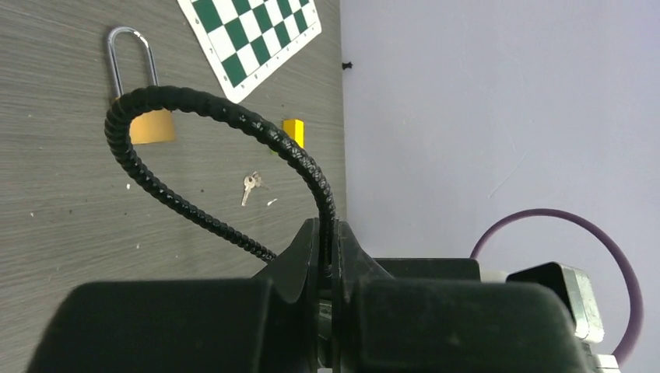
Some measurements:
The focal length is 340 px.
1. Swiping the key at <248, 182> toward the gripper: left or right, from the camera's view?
right
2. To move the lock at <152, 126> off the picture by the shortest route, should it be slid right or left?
left
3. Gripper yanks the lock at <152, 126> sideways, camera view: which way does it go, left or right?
right
